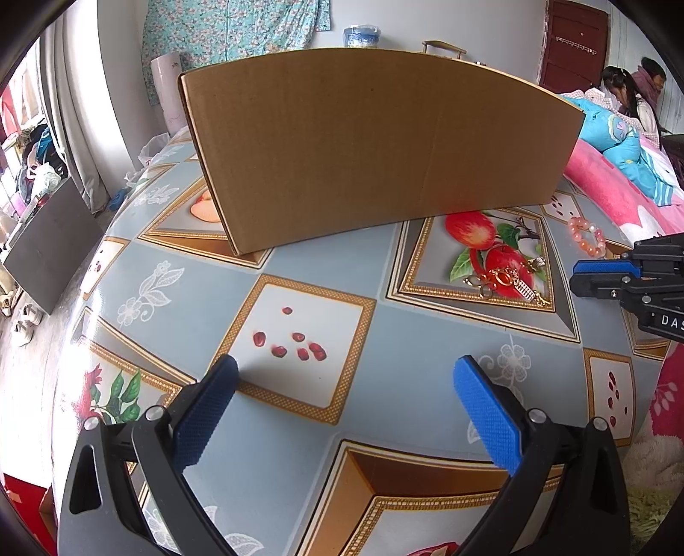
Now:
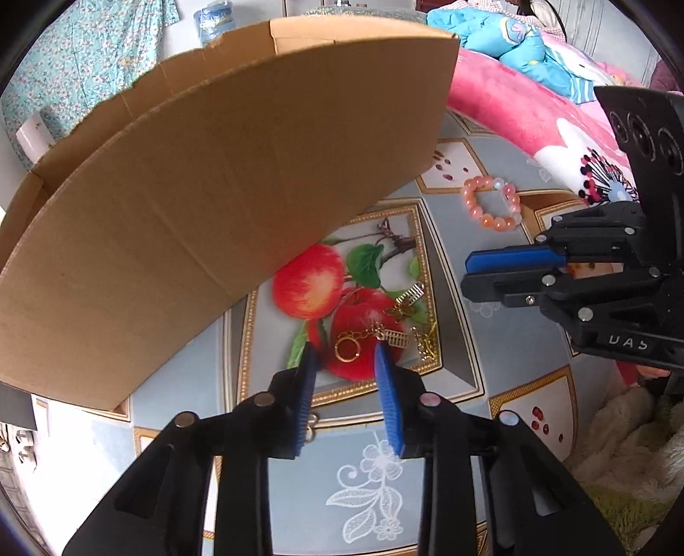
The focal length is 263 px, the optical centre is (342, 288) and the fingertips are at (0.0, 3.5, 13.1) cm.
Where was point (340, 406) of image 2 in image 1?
[488, 307]
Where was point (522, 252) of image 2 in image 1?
[611, 263]
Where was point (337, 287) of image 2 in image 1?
[490, 238]
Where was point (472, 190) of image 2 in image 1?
[575, 224]
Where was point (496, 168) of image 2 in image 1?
[591, 219]
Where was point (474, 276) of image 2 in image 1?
[578, 274]
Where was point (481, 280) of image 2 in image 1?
[582, 277]
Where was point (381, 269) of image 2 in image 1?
[518, 241]
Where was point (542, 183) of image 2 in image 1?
[621, 240]
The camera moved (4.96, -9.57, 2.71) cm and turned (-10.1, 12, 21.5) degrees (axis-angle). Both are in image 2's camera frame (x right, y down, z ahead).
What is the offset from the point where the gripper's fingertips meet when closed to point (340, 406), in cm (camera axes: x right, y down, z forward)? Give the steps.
In image 1: (488, 307)
Lens distortion: noticeable, but triangulation still works here
With the camera's turn undone = (488, 307) rotated by (10.1, -12, -21.5) degrees = (414, 220)
Parallax in y = 220 - 406 = -186 px
Pixels from centre = 220 - 288 = -68 px
Depth = (focal length · move down - pixels from centre · move ahead) / parallax = (263 · (-9.57) - (-68) · 2.71) / (-186) = (-2516.91 - (-184.28)) / (-186) = -2332.63 / (-186) = 12.5 cm
Right of the camera ≈ -0.1 cm
Down from the camera ≈ 6.1 cm
From the fingertips = (right, down, depth) - fingertips = (-0.1, 6.1, 12.5) - (0.0, 3.5, 13.1) = (-0.1, 2.6, -0.6) cm
Would closing now pinch that exact spot? no
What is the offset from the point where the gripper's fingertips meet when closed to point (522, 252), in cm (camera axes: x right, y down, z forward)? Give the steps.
In image 1: (611, 263)
Lens distortion: too large to triangulate
Depth ≈ 11.6 cm
Right of the camera ≈ 9.6 cm
Down from the camera ≈ -1.9 cm
From the fingertips = (right, down, depth) - fingertips = (9.6, -1.9, 11.6) - (0.0, 3.5, 13.1) = (9.6, -5.4, -1.5) cm
Would closing now pinch that exact spot? no
